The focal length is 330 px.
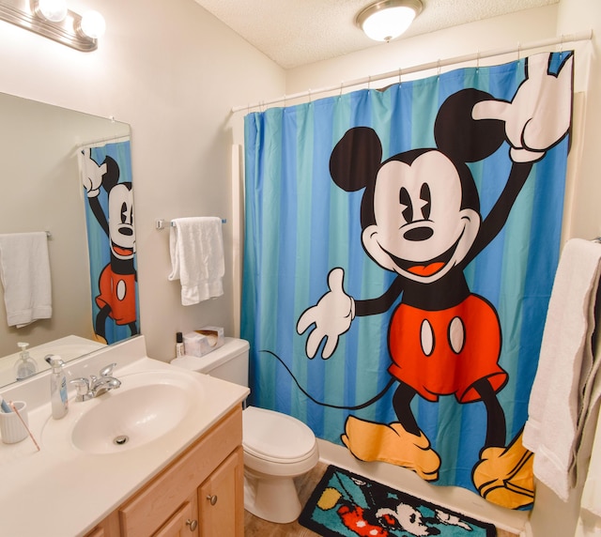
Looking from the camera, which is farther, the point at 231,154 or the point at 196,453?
the point at 231,154

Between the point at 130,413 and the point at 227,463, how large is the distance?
406 mm

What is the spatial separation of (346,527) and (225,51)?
2514mm

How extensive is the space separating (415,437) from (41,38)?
2.20 metres

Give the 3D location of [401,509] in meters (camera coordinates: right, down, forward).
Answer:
(0.49, 1.17, 1.61)

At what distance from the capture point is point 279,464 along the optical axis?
1.42m

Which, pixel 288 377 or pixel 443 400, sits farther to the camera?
pixel 288 377

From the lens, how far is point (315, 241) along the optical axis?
1.75 metres

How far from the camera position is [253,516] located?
62.9 inches

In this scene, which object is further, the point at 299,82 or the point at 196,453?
the point at 299,82

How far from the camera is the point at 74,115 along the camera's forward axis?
1207 mm

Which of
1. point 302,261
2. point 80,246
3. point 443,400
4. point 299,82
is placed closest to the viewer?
point 80,246

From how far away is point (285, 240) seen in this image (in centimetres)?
185

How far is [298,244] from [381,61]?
4.25 ft

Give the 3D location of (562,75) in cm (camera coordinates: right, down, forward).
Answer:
(96, -71, 122)

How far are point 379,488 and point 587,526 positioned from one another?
1118 mm

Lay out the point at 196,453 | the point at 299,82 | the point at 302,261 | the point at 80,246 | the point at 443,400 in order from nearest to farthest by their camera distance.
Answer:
the point at 196,453 < the point at 80,246 < the point at 443,400 < the point at 302,261 < the point at 299,82

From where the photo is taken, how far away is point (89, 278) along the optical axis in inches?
51.3

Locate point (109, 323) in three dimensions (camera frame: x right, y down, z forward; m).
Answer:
(-0.80, 0.23, 1.38)

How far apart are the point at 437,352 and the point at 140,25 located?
6.33 feet

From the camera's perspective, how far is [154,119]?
1.51 meters

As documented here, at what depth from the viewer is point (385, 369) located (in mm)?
1640

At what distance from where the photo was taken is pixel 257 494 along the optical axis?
1602 millimetres
